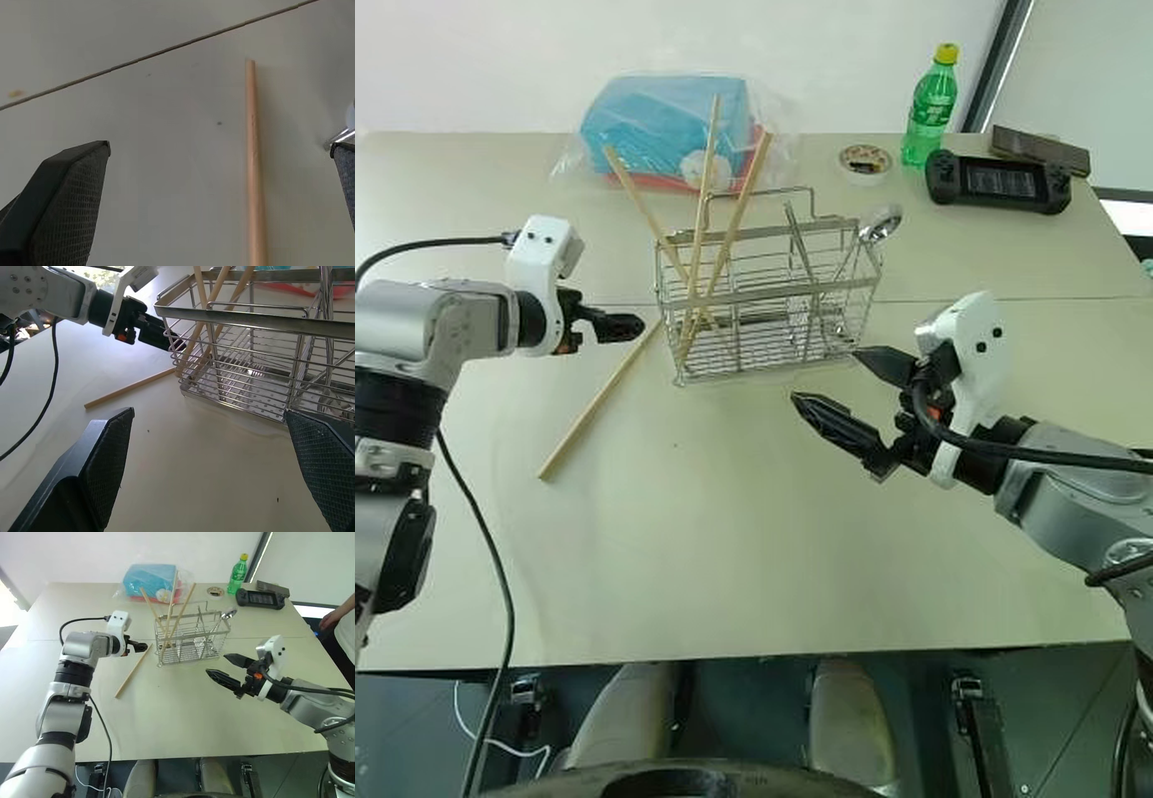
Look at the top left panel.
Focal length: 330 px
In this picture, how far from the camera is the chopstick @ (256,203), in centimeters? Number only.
14.4

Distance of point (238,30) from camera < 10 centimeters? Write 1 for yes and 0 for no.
0

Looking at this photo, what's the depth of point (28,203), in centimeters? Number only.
6.5

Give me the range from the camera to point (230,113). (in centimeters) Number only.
15.7

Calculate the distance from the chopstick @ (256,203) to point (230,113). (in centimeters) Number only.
4.3

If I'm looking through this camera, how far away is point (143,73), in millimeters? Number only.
163

